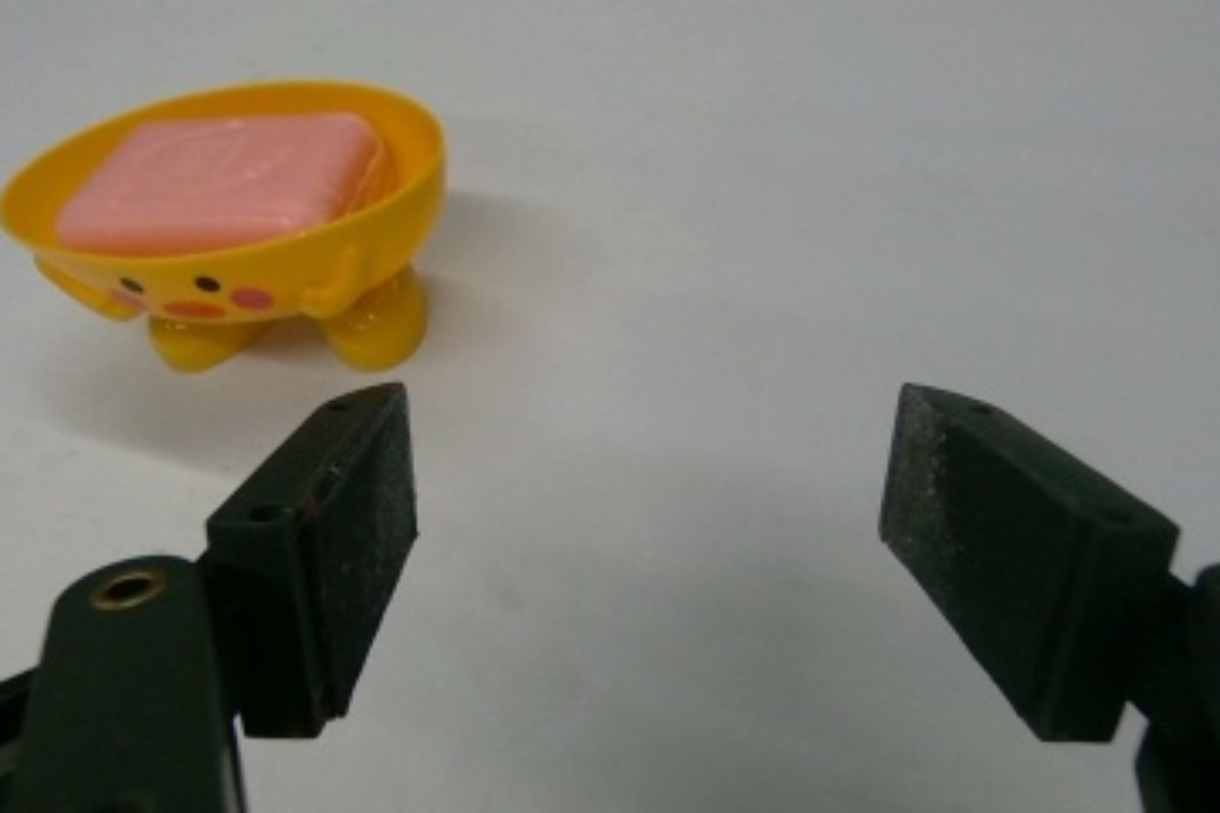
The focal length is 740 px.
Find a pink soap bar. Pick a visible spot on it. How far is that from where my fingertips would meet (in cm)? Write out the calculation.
Where the fingertips would meet: pixel (646, 449), depth: about 11.2 cm
Pink soap bar: pixel (208, 184), depth: about 19.0 cm
Ahead = object depth - fingertip depth = 19.0 - 11.2 = 7.8 cm
Right of the fingertips: about -10.7 cm
Down from the fingertips: about -6.4 cm
Distance = sqrt(ahead^2 + right^2 + down^2) = sqrt(7.8^2 + (-10.7)^2 + (-6.4)^2) = 14.7 cm
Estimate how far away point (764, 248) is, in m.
0.224
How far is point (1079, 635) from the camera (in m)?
0.070
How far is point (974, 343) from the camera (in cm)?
19.4
